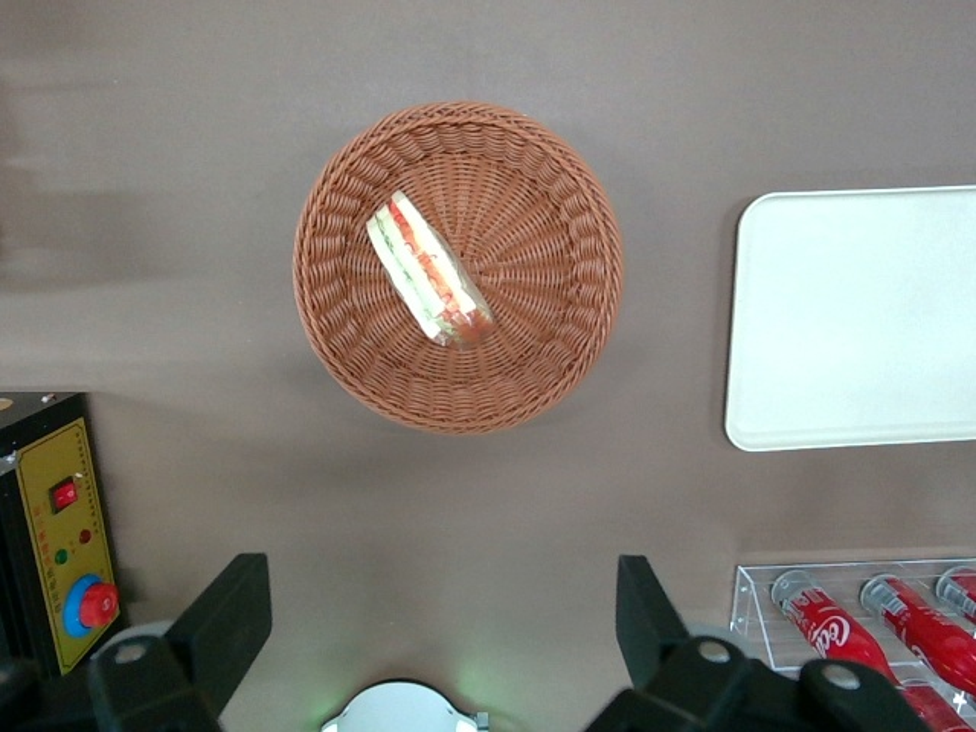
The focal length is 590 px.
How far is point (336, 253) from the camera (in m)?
0.547
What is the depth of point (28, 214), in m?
0.546
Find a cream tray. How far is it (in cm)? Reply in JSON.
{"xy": [854, 321], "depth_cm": 60.3}
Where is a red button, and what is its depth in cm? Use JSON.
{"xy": [99, 606], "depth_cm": 59.5}
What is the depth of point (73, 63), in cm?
51.5
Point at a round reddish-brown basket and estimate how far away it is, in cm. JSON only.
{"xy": [534, 368], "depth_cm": 58.0}
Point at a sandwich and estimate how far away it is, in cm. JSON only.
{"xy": [429, 270], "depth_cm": 47.8}
